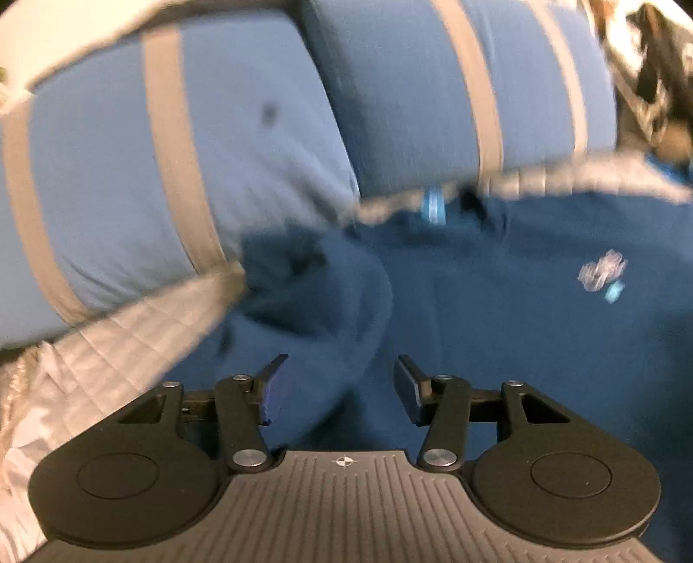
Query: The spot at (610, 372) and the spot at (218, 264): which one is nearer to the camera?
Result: The spot at (610, 372).
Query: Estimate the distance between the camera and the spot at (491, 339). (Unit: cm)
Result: 19.6 cm.
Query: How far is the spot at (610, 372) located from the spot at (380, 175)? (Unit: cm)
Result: 33.5 cm.
